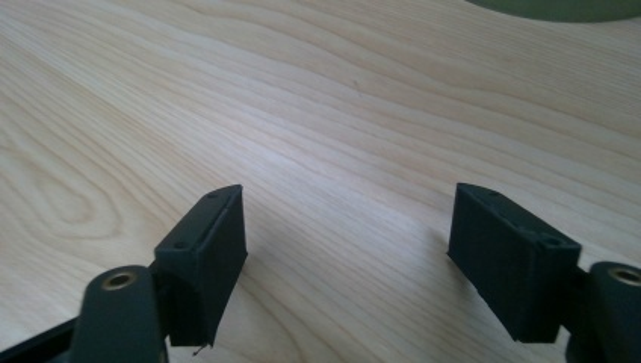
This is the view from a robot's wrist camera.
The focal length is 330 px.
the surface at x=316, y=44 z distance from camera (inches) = 6.3
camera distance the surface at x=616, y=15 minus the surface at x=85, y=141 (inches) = 0.9
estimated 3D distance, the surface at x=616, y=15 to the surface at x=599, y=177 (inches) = 3.9
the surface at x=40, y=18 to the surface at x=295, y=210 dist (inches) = 7.5
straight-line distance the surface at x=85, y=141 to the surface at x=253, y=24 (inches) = 3.8
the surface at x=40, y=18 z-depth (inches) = 7.2
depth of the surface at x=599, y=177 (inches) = 4.6
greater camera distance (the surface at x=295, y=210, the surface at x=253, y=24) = surface at x=253, y=24
